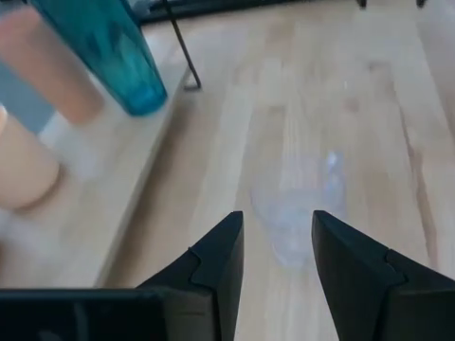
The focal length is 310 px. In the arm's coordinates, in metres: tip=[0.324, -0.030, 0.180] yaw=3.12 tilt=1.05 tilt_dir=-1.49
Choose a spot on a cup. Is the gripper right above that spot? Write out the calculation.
Cup: pixel (296, 213)
Where the gripper would land: (306, 339)
Error right in the image ~ 0.003 m
Error up in the image ~ 0.117 m
Image right, in the arm's axes = (cos(yaw), sin(yaw)) = (cos(3.12), sin(3.12)) = (-1.000, 0.022)
Image up, in the arm's axes = (-sin(yaw), cos(yaw)) = (-0.022, -1.000)
Move = error right * image right + error up * image up = 0.003 * (-1.000, 0.022) + 0.117 * (-0.022, -1.000) = (-0.006, -0.117) m
New position = tip + move = (0.324, -0.030) + (-0.006, -0.117) = (0.318, -0.147) m
Length of the move = sqrt((-0.006)**2 + (-0.117)**2) = 0.117 m
Lined up (within 0.02 m)? 0.117 >= 0.02, so no
